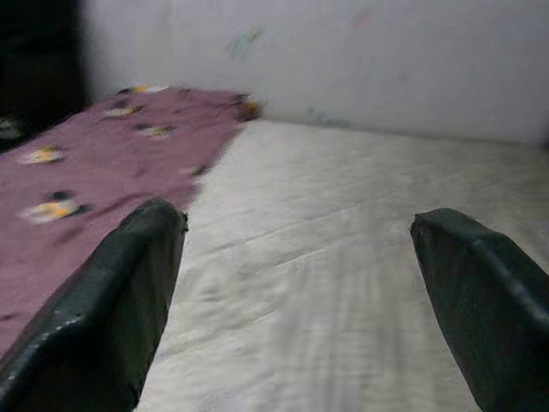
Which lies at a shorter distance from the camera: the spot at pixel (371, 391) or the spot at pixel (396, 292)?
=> The spot at pixel (371, 391).
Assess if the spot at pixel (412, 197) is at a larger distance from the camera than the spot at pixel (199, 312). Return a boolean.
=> True
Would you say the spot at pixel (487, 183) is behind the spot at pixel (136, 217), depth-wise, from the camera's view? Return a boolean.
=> True
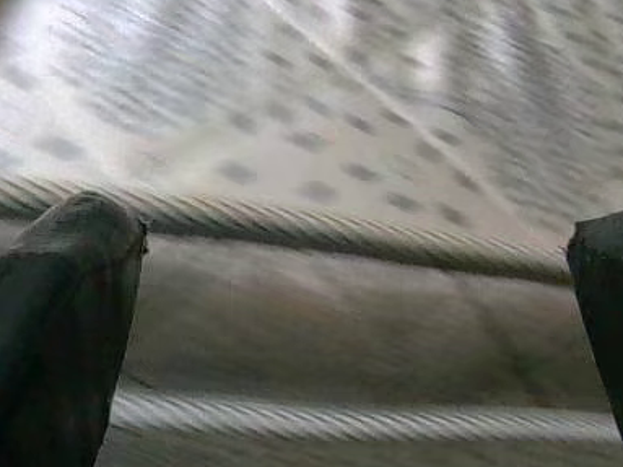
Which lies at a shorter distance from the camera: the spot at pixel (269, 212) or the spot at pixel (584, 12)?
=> The spot at pixel (269, 212).
